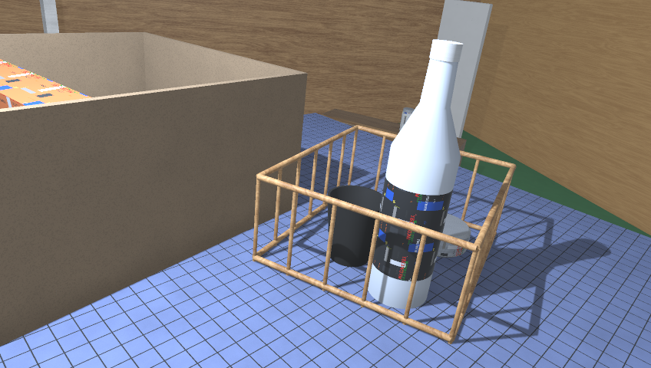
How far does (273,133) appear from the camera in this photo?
64.2 centimetres

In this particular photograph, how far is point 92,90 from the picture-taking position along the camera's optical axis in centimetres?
81.2

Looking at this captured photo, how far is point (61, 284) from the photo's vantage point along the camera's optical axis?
45.5 centimetres

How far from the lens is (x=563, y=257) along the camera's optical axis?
0.691m

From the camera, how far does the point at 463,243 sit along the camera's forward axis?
0.448 m

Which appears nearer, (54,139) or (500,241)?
(54,139)

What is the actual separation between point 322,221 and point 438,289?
0.699ft

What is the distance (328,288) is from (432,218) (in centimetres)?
15.3

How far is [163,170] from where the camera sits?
1.675ft

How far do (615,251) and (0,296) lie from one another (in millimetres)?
821

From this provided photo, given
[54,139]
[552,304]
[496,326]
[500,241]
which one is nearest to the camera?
[54,139]

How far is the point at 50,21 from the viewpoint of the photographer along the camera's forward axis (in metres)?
2.416

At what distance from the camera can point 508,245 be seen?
2.321ft

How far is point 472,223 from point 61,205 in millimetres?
600

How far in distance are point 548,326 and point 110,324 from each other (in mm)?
489

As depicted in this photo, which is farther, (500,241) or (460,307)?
(500,241)

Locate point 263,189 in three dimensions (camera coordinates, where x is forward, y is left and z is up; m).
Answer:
(0.665, 0.090, -0.008)

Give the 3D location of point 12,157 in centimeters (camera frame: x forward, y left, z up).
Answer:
(38.2, 26.2, 2.2)

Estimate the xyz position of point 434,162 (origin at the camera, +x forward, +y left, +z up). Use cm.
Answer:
(46.4, -11.1, 2.2)

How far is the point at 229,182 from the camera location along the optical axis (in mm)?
603

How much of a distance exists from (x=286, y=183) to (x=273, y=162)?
0.140 meters

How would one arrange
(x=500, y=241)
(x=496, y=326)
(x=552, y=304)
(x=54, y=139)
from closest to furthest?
(x=54, y=139) < (x=496, y=326) < (x=552, y=304) < (x=500, y=241)
